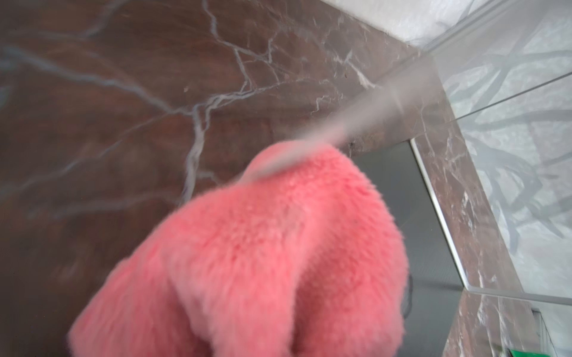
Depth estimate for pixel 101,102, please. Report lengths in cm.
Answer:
approximately 9.8 centimetres
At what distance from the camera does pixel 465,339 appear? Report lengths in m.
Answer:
approximately 0.259 metres
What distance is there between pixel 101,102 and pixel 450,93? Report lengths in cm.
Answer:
approximately 79.0 centimetres
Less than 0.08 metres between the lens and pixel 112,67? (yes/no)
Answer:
no
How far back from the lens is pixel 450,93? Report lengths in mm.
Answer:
approximately 593 millimetres
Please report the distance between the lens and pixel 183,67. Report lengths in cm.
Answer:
approximately 12.7 centimetres
